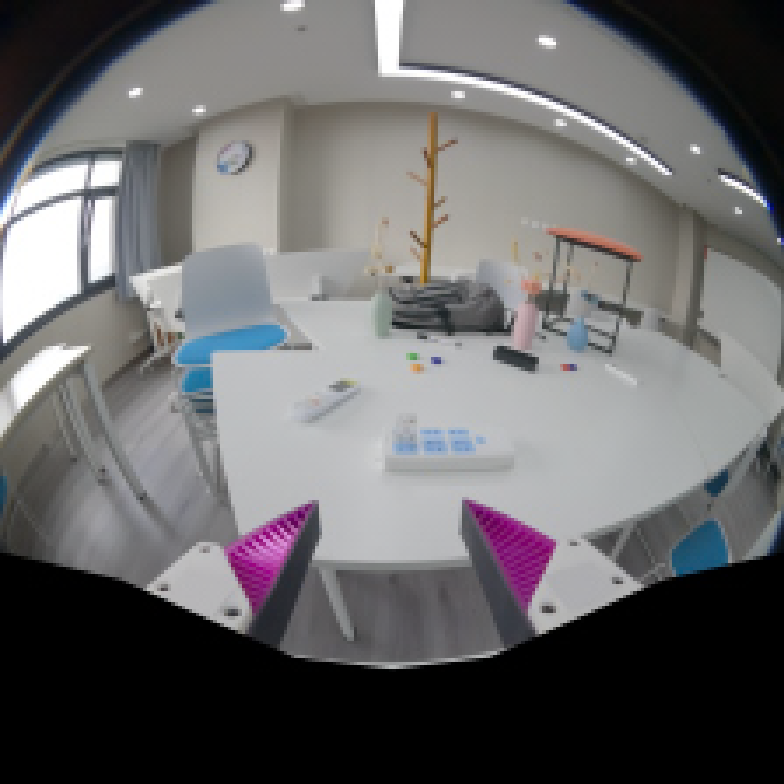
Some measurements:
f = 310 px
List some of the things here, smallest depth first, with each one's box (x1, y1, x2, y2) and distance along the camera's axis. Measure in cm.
white power strip: [385, 416, 514, 472], 46.7 cm
white remote control: [290, 378, 360, 424], 63.1 cm
green vase: [371, 290, 392, 336], 93.7 cm
pink vase: [511, 301, 539, 350], 94.3 cm
blue vase: [567, 318, 588, 354], 99.3 cm
gray backpack: [388, 280, 508, 336], 103.0 cm
blue and gray chair: [172, 245, 287, 497], 115.1 cm
wooden coat rack: [406, 112, 458, 284], 136.4 cm
round wall clock: [217, 140, 252, 175], 184.0 cm

